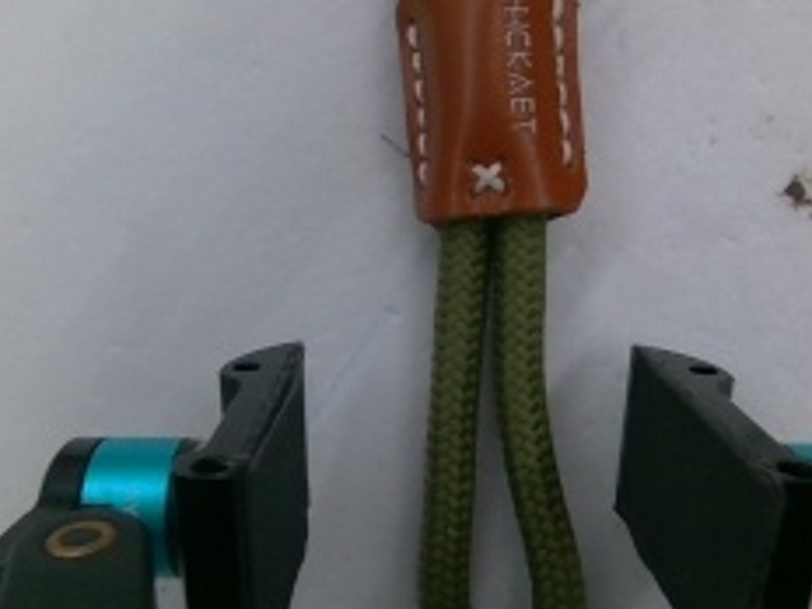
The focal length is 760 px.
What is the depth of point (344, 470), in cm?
11.3
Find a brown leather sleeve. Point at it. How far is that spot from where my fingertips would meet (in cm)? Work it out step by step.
Where the fingertips would meet: at (457, 417), depth ≈ 11.4 cm
Brown leather sleeve: at (488, 8), depth ≈ 9.4 cm
Forward = object depth - fingertip depth = 9.4 - 11.4 = -2.0 cm
Right of the fingertips ≈ 0.2 cm
Down from the fingertips ≈ -5.2 cm
Straight-line distance = √(forward² + right² + down²) = √((-2.0)² + 0.2² + (-5.2)²) = 5.6 cm
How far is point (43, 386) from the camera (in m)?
0.116
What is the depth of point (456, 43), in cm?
9.5
